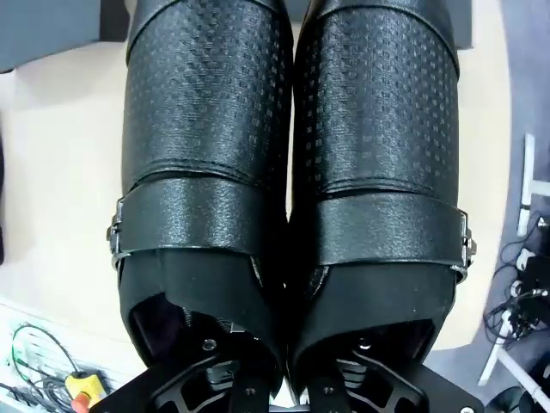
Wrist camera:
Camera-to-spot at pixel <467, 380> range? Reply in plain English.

It's about 127.6 cm away.

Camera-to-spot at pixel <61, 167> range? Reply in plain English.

It's about 34.1 cm away.

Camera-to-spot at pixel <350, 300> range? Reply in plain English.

It's about 8.7 cm away.

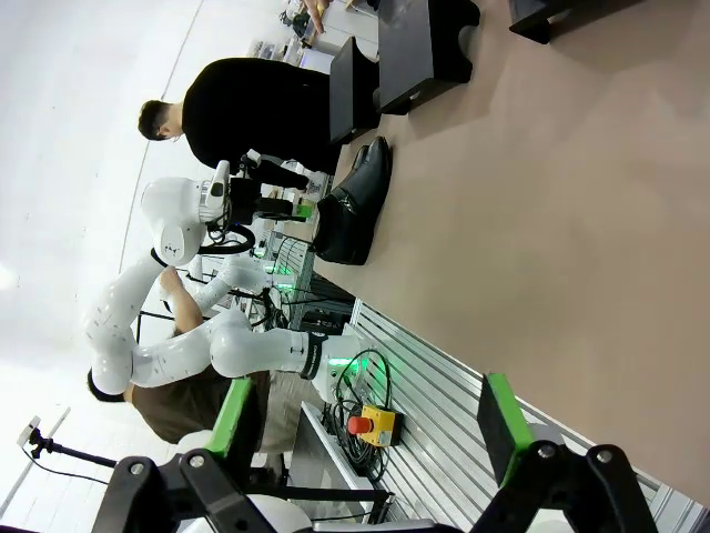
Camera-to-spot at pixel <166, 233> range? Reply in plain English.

It's about 70.3 cm away.

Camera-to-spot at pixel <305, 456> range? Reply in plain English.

It's about 114.6 cm away.

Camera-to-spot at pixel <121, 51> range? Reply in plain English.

It's about 420.4 cm away.

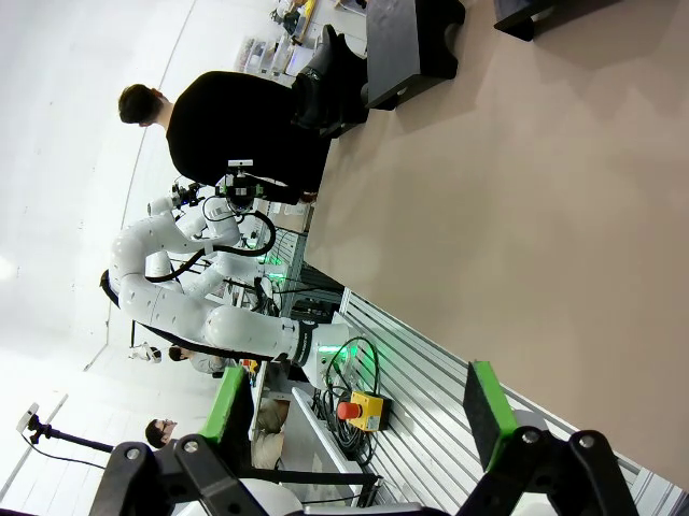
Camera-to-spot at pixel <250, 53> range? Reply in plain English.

It's about 471.8 cm away.

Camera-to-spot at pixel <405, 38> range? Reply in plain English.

It's about 55.1 cm away.

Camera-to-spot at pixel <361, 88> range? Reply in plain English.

It's about 89.9 cm away.

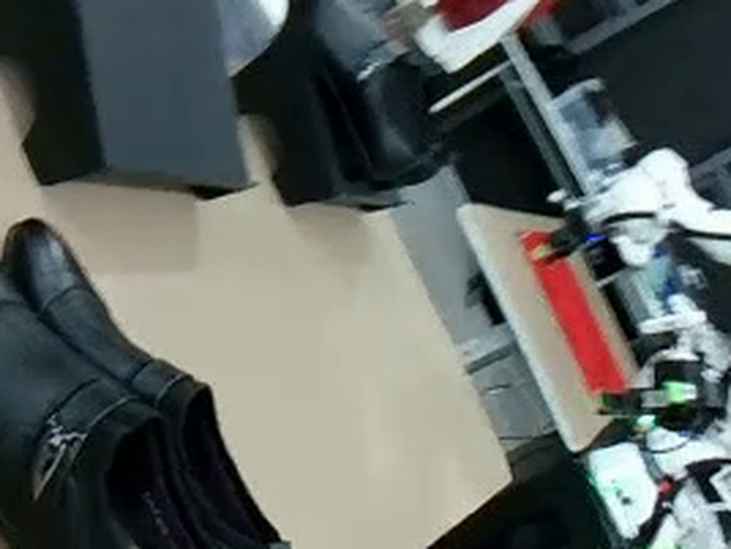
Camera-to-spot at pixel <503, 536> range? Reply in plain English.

It's about 210.1 cm away.

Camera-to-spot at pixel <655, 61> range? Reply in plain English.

It's about 457.5 cm away.

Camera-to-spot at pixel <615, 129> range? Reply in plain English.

It's about 428.5 cm away.

